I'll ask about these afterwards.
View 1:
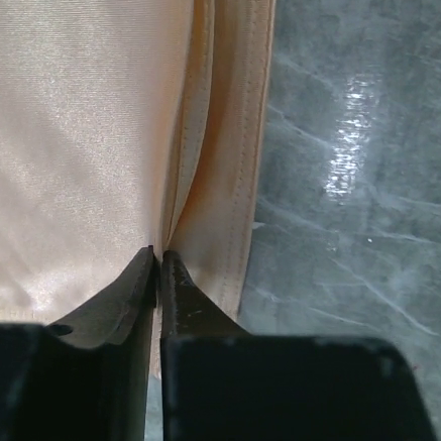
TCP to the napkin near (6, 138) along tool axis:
3.8 cm.
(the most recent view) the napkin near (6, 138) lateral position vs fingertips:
6.1 cm left.
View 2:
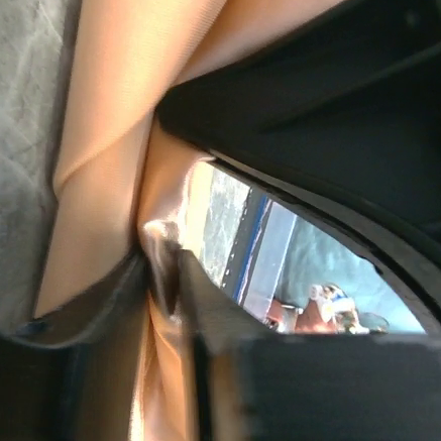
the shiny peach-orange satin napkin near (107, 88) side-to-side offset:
1.1 cm left.
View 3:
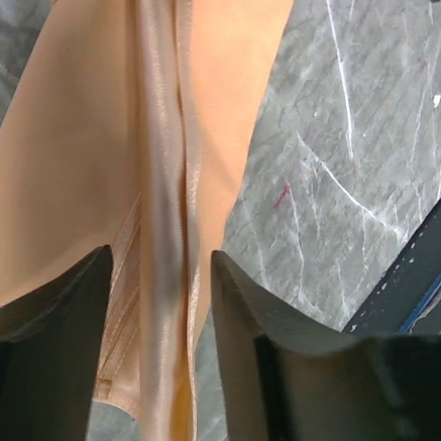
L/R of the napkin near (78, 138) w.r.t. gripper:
Left.
